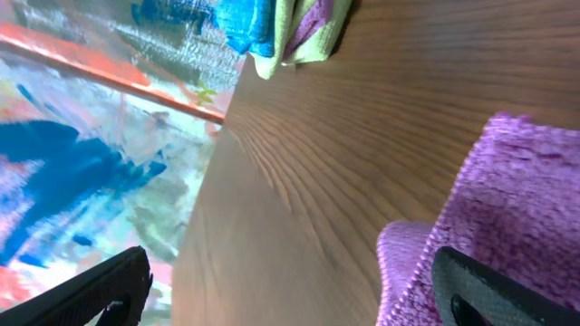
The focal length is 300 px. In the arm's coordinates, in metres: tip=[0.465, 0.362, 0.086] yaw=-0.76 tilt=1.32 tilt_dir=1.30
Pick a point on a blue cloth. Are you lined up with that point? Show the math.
Blue cloth: pixel (245, 17)
Going straight down, the gripper lands at: (408, 287)
Error right in the image ~ -0.107 m
Error up in the image ~ 0.316 m
Image right, in the arm's axes = (cos(yaw), sin(yaw)) = (cos(-0.76), sin(-0.76)) = (0.725, -0.689)
Image up, in the arm's axes = (-sin(yaw), cos(yaw)) = (0.689, 0.725)
Move = error right * image right + error up * image up = -0.107 * (0.725, -0.689) + 0.316 * (0.689, 0.725) = (0.140, 0.303) m
New position = tip + move = (0.465, 0.362) + (0.140, 0.303) = (0.605, 0.665) m
Length of the move = sqrt(0.140**2 + 0.303**2) = 0.334 m
Lined up (within 0.02 m)? 0.334 >= 0.02, so no
